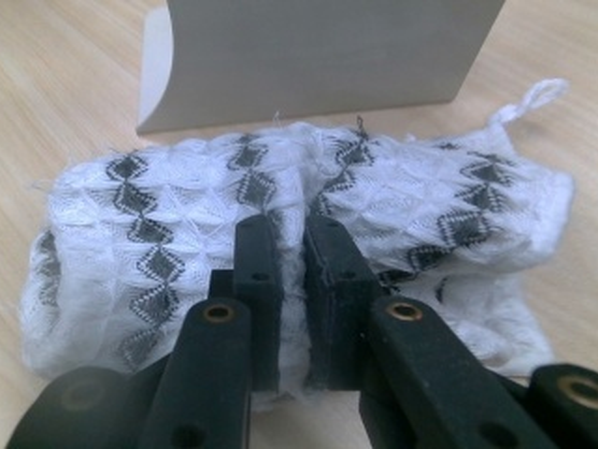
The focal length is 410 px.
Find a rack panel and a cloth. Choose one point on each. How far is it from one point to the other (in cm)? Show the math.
Rack panel: pixel (322, 57), depth ≈ 14.9 cm
Cloth: pixel (156, 232), depth ≈ 10.2 cm
Difference in the image plane ≈ 8.1 cm
Depth difference = 14.9 - 10.2 = 4.7 cm
Straight-line distance = √(difference in the image plane² + depth difference²) = √(8.1² + 4.7²) = 9.4 cm
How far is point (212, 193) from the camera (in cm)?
11.0
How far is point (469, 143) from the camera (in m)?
0.152
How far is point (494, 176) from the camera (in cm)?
11.3
